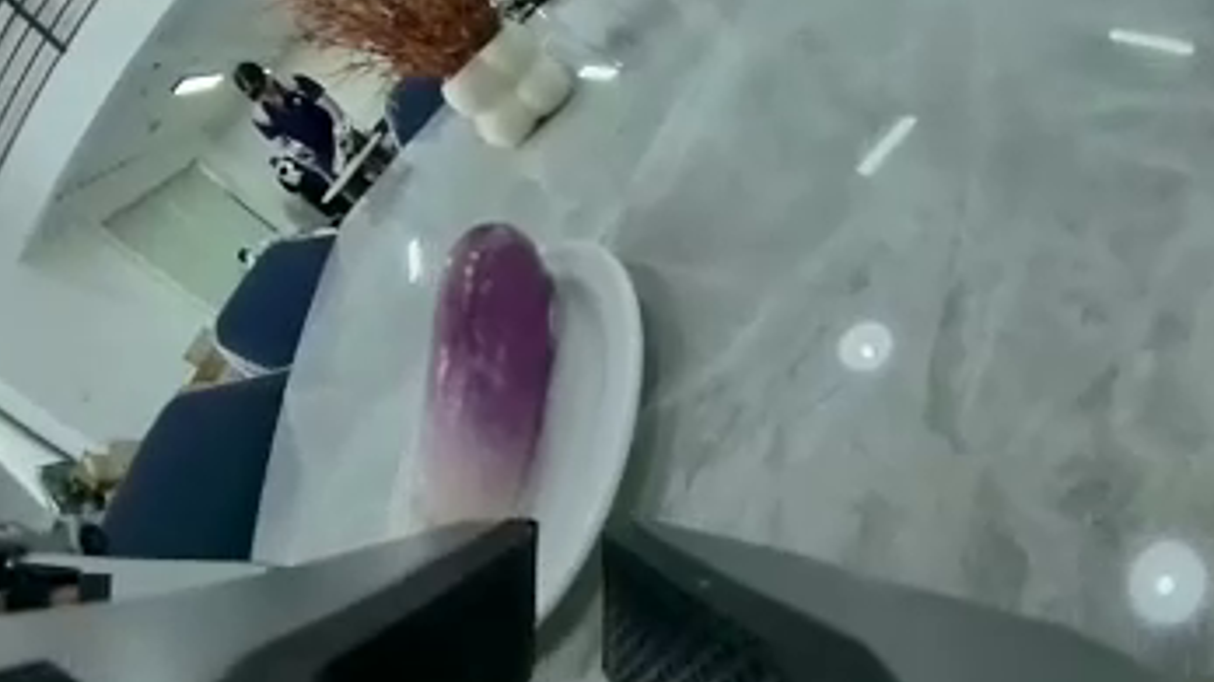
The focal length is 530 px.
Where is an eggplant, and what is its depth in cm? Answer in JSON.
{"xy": [491, 316], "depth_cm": 19.7}
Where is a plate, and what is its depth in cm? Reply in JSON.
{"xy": [568, 431], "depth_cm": 18.7}
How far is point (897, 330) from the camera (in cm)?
12.3
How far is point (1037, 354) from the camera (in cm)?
9.3
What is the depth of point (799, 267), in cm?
16.0
